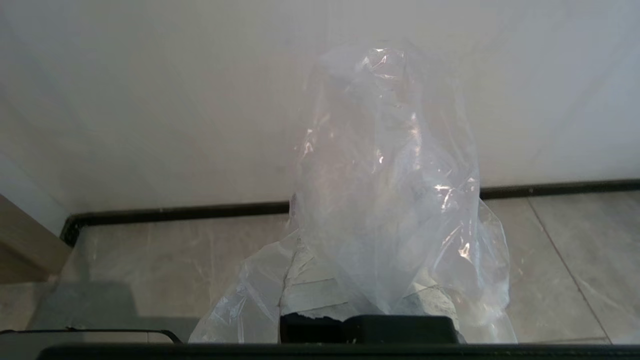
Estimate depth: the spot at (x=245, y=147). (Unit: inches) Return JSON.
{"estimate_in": 27.3}
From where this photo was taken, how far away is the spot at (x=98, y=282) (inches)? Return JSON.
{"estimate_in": 29.8}
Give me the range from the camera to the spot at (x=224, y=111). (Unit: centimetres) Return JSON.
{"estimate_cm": 61.5}
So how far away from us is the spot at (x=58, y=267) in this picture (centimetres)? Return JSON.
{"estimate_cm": 76.8}
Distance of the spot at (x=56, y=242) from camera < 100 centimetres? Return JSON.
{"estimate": true}
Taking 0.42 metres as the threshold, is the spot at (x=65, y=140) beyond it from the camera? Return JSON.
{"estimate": true}
